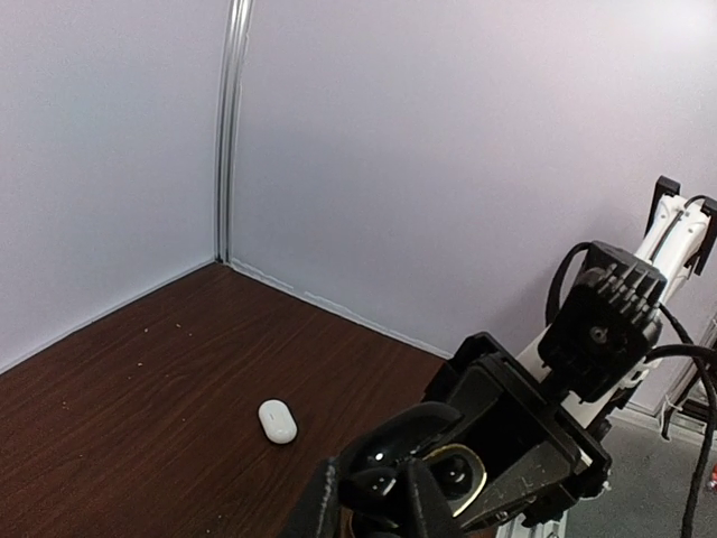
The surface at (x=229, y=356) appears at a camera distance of 55.6 centimeters.
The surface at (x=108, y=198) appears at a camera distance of 54.5 centimeters.
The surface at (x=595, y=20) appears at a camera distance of 39.6 centimeters.
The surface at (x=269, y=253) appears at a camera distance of 81.5 centimeters.
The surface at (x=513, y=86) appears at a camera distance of 49.2 centimeters.
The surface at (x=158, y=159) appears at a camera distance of 62.1 centimeters.
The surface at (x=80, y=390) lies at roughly 41.9 centimeters from the camera.
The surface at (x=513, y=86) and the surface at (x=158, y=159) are 63.8 centimeters apart.
